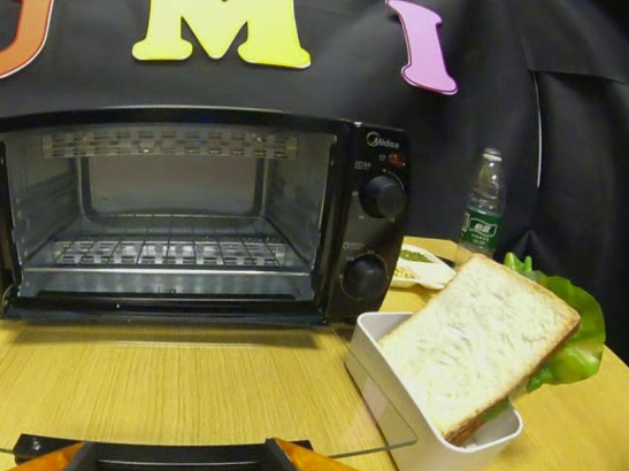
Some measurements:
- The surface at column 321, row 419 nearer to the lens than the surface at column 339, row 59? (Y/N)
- Y.
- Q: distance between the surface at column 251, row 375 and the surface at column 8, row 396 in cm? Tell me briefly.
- Straight line: 17.4 centimetres.
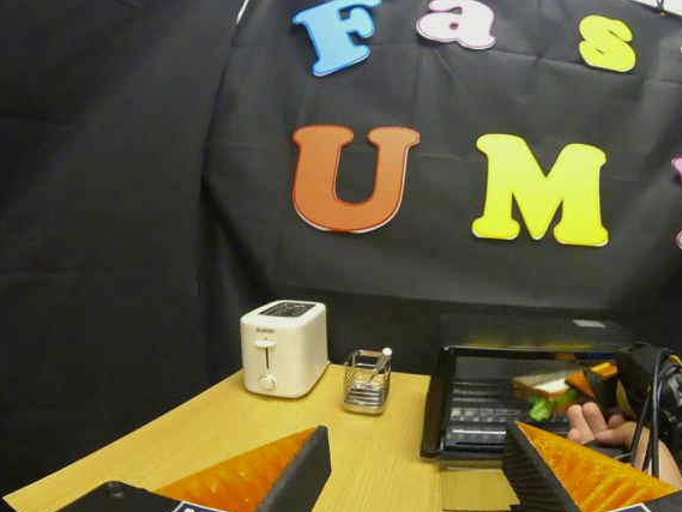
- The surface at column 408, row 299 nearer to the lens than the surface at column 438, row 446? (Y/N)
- N.
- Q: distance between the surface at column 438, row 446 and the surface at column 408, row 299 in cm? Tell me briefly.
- Straight line: 46.8 centimetres.
